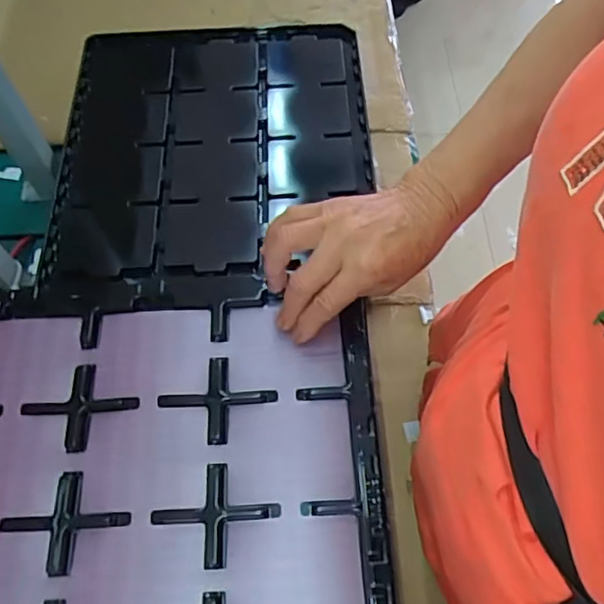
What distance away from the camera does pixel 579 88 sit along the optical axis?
192mm

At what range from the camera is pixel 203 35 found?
70.9cm

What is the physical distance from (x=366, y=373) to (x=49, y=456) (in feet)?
0.787

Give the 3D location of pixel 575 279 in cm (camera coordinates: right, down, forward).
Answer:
(9.2, -0.8, 18.9)

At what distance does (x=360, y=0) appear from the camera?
0.796m

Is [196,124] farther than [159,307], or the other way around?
[196,124]

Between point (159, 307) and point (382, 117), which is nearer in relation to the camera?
point (159, 307)

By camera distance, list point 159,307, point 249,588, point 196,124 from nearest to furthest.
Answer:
point 249,588 → point 159,307 → point 196,124

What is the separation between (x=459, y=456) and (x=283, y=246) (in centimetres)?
18.4

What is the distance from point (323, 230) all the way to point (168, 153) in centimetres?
31.0

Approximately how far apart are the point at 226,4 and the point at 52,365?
741mm

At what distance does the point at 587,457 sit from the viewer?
20.4 cm

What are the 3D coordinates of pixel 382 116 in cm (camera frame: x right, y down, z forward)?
(10.0, -22.9, 69.0)

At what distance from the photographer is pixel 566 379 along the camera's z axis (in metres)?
0.208

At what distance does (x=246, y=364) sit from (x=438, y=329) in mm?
173

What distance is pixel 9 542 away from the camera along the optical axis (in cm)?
38.2

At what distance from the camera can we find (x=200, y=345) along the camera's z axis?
44.0 centimetres

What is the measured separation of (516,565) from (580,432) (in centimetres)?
10.6

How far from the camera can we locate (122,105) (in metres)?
0.673

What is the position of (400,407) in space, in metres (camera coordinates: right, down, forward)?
(0.092, 0.099, 0.522)

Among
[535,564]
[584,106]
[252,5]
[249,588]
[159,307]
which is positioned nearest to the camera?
[584,106]

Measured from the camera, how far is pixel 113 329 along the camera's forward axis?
0.453 m

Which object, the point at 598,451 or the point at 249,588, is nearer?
the point at 598,451
